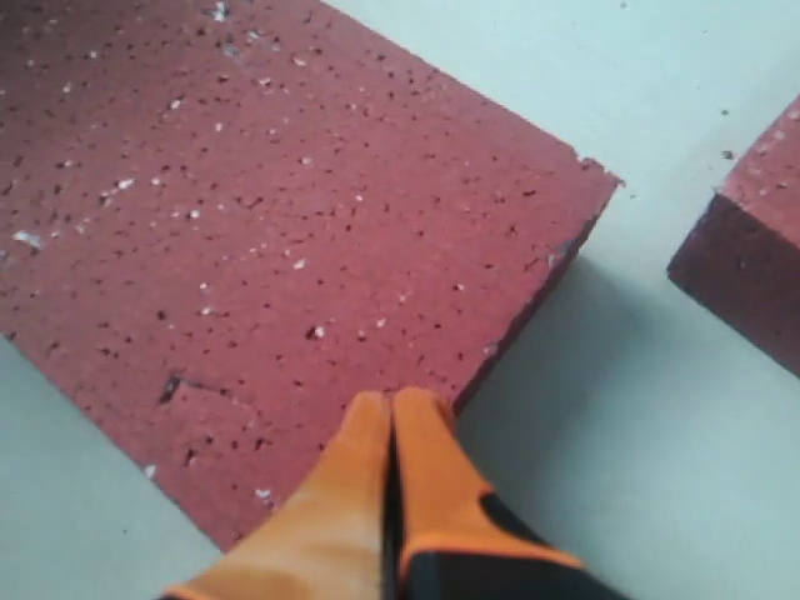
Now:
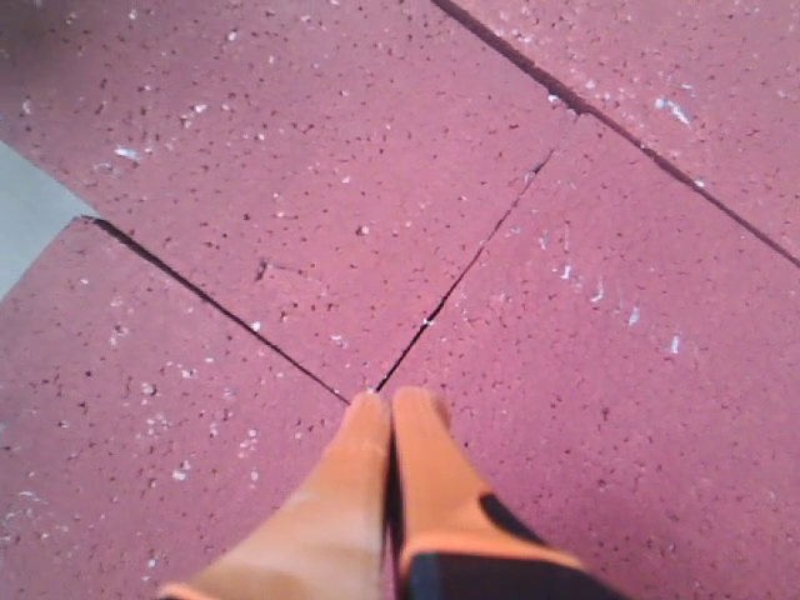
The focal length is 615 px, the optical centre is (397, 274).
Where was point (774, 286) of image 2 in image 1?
out of view
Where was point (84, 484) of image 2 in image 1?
out of view
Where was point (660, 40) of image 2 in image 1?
out of view
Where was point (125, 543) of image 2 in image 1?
out of view
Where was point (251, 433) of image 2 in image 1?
out of view
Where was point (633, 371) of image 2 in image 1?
out of view
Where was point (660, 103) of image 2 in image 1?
out of view
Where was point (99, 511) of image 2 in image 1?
out of view
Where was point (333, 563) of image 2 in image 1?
on the gripper
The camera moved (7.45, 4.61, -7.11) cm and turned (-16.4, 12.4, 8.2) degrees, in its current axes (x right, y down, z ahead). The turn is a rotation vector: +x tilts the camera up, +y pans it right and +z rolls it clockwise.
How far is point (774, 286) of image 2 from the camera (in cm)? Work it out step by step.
In image 1: out of view, so can't triangulate
Depth ≈ 19.5 cm
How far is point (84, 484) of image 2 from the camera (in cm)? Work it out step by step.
In image 1: out of view, so can't triangulate
Depth ≈ 18.5 cm
